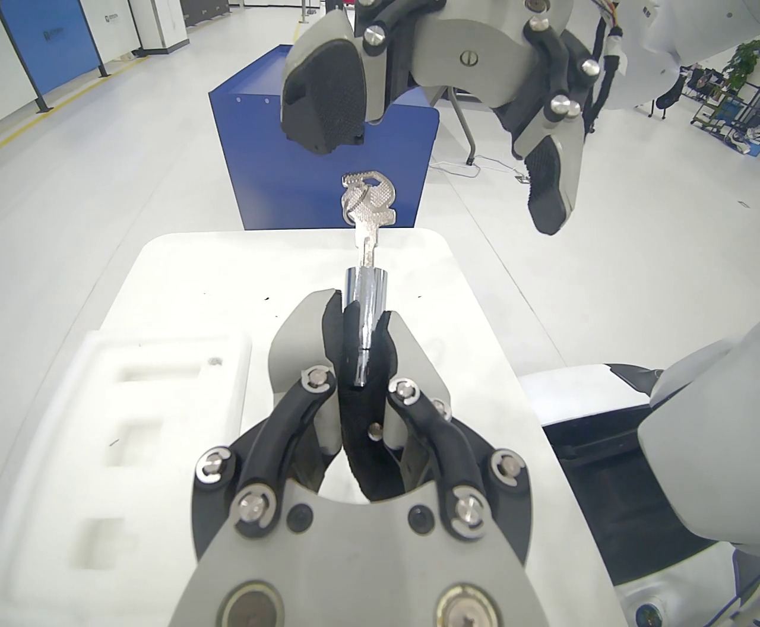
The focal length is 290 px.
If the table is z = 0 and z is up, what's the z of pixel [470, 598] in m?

Roughly 0.280 metres

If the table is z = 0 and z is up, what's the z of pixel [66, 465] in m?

Roughly 0.029 metres

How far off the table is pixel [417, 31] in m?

Roughly 0.340 metres

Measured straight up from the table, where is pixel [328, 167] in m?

Roughly 0.103 metres

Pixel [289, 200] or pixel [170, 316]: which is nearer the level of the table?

Pixel [170, 316]

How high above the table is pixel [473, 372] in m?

Roughly 0.000 metres

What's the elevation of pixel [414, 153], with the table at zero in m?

Roughly 0.142 metres

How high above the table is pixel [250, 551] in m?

Roughly 0.275 metres

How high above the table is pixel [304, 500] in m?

Roughly 0.273 metres

